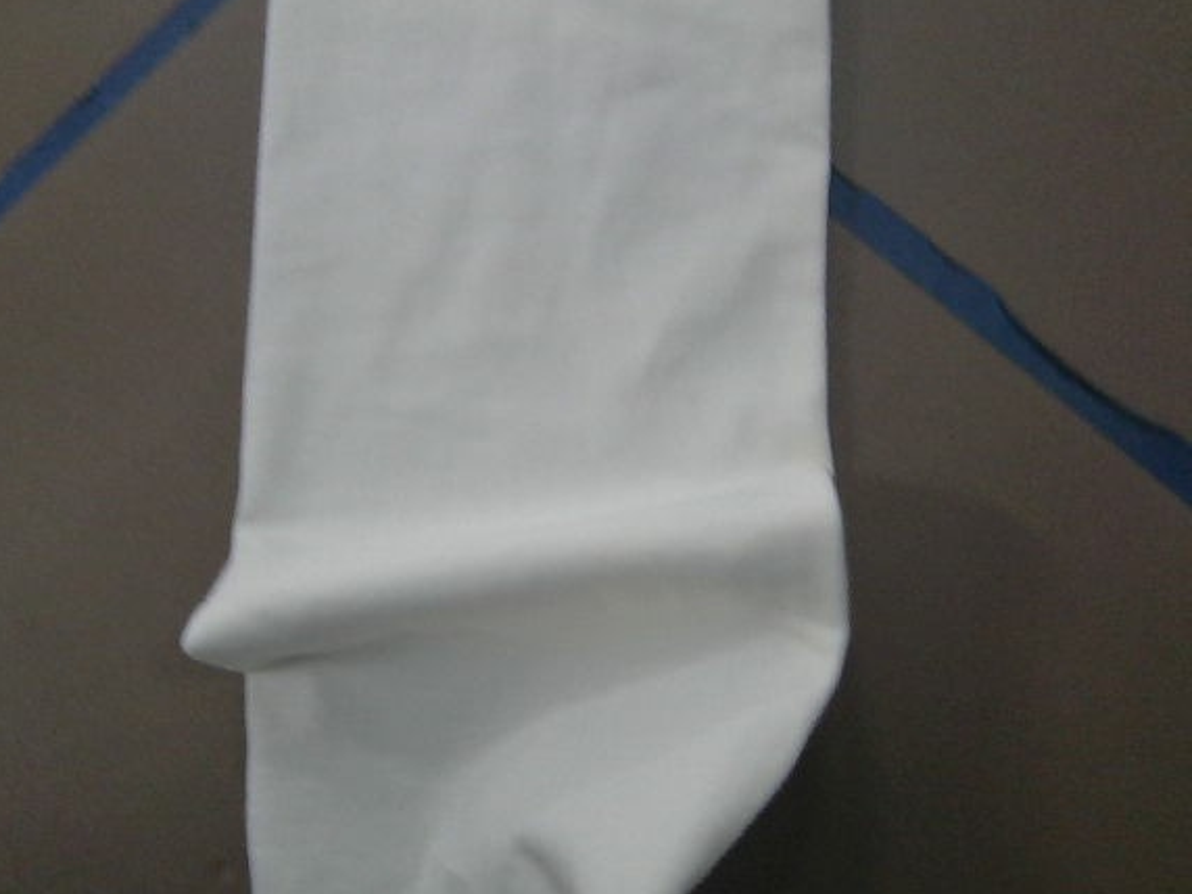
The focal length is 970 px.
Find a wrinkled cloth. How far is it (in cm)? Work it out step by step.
Location: (527, 600)
Opposite edges: (241, 459), (827, 459)
Apparent span = 827 - 241 = 586 px
Physical span ≈ 12.5 cm
Distance = focal length × physical span / apparent span = 970 × 12.5 / 586 = 20.7 cm
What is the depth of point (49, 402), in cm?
23.0
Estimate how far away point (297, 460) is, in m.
0.211
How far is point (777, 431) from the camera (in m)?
0.200
